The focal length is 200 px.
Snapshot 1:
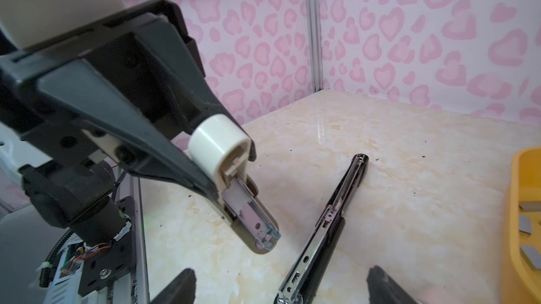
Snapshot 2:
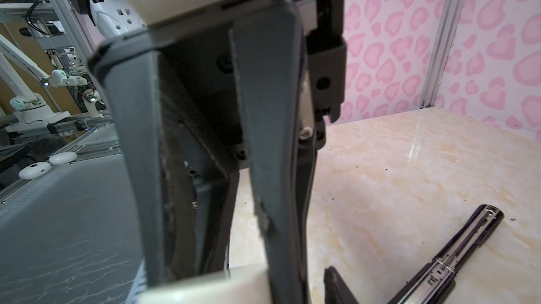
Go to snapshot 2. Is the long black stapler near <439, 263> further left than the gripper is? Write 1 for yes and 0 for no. 0
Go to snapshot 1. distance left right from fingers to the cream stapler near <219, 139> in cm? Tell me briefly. Close to 2.2 cm to the left.
